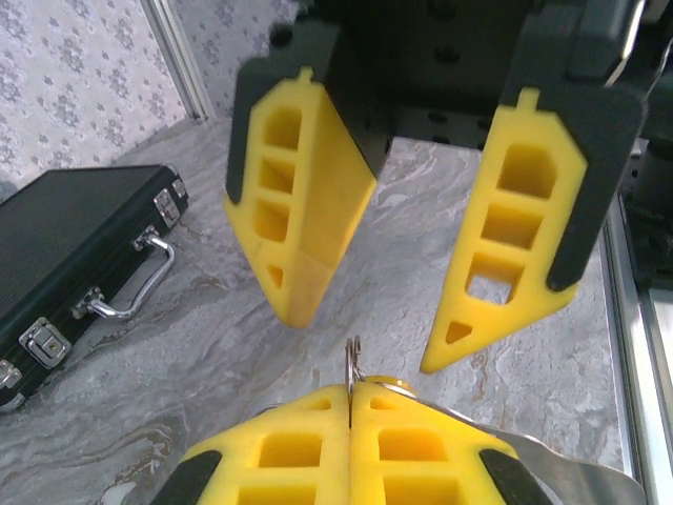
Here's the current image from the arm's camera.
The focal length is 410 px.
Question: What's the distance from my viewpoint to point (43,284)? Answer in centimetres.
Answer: 35.0 centimetres.

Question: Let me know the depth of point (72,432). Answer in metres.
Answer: It's about 0.307 metres away.

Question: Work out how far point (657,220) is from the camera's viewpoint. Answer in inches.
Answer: Its depth is about 14.1 inches.

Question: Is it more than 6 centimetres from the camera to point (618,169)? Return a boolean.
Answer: true

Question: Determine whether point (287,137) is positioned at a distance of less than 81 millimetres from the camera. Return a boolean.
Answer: false

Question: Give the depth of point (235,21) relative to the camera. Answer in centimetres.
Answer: Roughly 73.0 centimetres.

